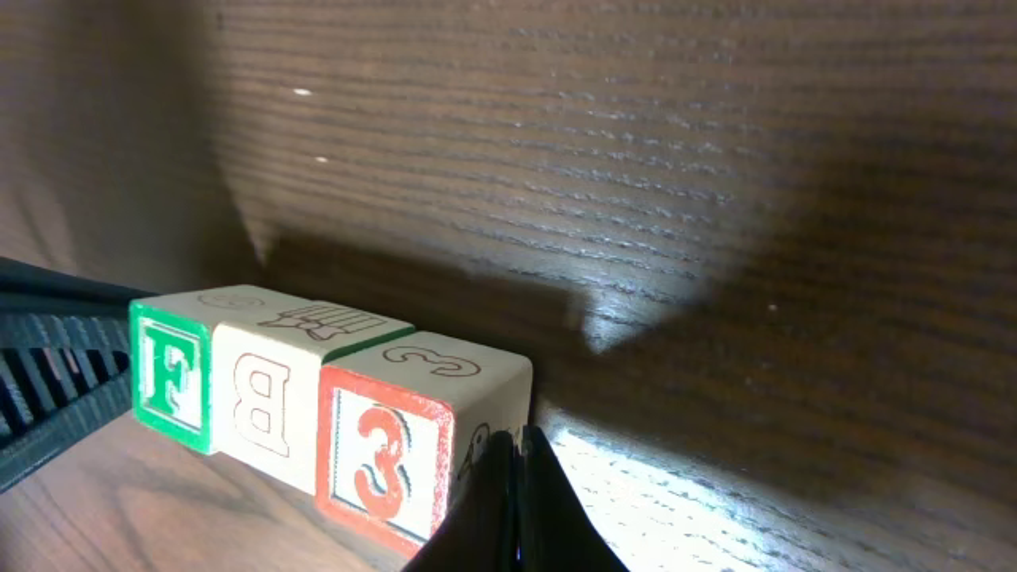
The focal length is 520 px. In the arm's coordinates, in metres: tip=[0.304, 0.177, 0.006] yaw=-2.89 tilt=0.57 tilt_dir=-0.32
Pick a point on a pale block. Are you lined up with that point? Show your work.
Pale block: pixel (418, 396)
Spot straight below the gripper: (543, 436)
Offset right in the image ≈ -0.008 m
Offset up in the image ≈ 0.018 m
Image right, in the arm's axes = (cos(yaw), sin(yaw)) = (cos(-2.89), sin(-2.89)) = (-0.969, -0.249)
Image up, in the arm's axes = (-sin(yaw), cos(yaw)) = (0.249, -0.969)
Move = offset right · image right + offset up · image up = -0.008 · (-0.969, -0.249) + 0.018 · (0.249, -0.969) = (0.012, -0.015) m
Target = tip + move = (0.304, 0.177) + (0.012, -0.015) = (0.316, 0.162) m
Distance to move = √(0.012² + (-0.015)²) = 0.019 m
Lined up (within 0.02 m)? 0.019 < 0.02, so yes
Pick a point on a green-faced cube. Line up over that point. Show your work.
Green-faced cube: pixel (175, 320)
Spot straight below the gripper: (543, 436)
Offset right in the image ≈ -0.073 m
Offset up in the image ≈ 0.024 m
Image right, in the arm's axes = (cos(yaw), sin(yaw)) = (cos(-2.89), sin(-2.89)) = (-0.969, -0.249)
Image up, in the arm's axes = (-sin(yaw), cos(yaw)) = (0.249, -0.969)
Move = offset right · image right + offset up · image up = -0.073 · (-0.969, -0.249) + 0.024 · (0.249, -0.969) = (0.077, -0.005) m
Target = tip + move = (0.304, 0.177) + (0.077, -0.005) = (0.381, 0.172) m
Distance to move = √(0.077² + (-0.005)²) = 0.077 m
Lined up before the move (within 0.02 m)? 0.077 ≥ 0.02, so no
